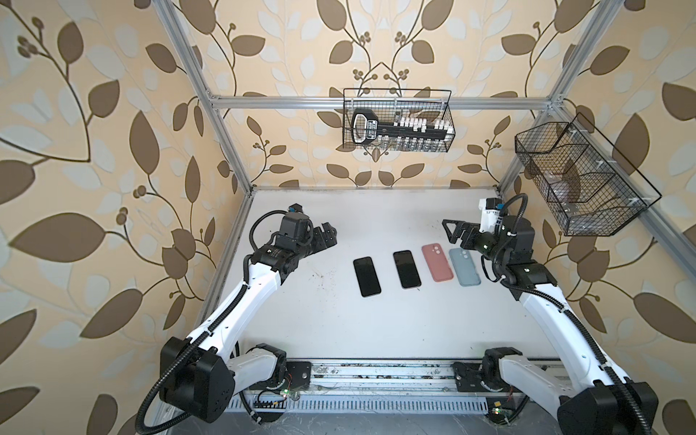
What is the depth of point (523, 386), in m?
0.567
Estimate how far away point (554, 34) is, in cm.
78.5
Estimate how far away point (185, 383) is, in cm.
42.1
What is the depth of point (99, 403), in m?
0.564
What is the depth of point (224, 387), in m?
0.427
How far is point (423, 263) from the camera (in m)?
0.986
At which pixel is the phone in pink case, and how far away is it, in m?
(409, 277), 0.947 m
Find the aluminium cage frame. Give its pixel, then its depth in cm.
(214, 104), 93.8 cm
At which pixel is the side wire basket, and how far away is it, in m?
(590, 190), 0.740 m
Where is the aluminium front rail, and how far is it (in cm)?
(338, 385), 74.1 cm
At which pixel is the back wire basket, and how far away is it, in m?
(393, 119), 0.822 m
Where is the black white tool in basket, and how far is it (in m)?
(365, 128), 0.852 m
